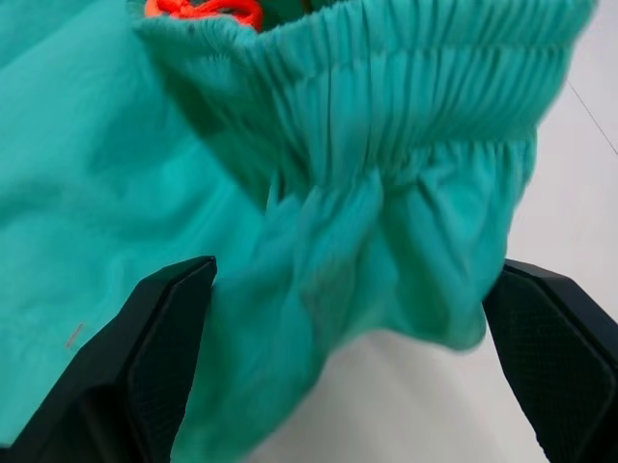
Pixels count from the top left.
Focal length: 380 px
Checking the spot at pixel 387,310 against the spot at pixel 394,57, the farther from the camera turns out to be the spot at pixel 387,310.
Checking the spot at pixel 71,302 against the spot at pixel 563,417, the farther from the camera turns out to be the spot at pixel 71,302.
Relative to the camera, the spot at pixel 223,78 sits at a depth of 89 millimetres.
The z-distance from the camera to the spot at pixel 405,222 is 78 millimetres.
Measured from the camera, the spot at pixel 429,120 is 73 millimetres away.
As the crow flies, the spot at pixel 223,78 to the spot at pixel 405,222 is 53 millimetres.
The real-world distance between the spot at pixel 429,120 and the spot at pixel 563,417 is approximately 60 millimetres.
